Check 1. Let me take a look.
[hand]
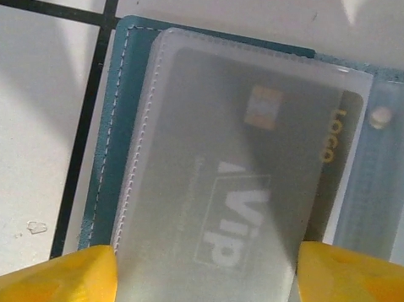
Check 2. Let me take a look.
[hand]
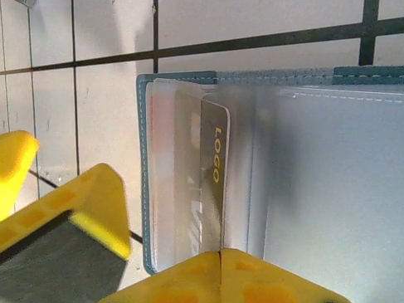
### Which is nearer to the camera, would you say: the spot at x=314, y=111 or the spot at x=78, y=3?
the spot at x=314, y=111

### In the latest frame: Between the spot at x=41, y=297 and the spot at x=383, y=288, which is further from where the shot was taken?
the spot at x=41, y=297

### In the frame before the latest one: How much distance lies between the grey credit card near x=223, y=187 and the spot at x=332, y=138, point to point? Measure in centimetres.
3.3 centimeters

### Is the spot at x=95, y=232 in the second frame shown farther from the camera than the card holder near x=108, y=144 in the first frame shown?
yes

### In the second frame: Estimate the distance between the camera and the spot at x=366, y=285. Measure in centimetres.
8.4 centimeters

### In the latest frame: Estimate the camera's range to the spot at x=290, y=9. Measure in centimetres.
10.2 centimeters

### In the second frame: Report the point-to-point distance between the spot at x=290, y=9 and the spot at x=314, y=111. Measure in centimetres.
3.6 centimeters

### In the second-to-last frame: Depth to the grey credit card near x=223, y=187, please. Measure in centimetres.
9.5 centimeters

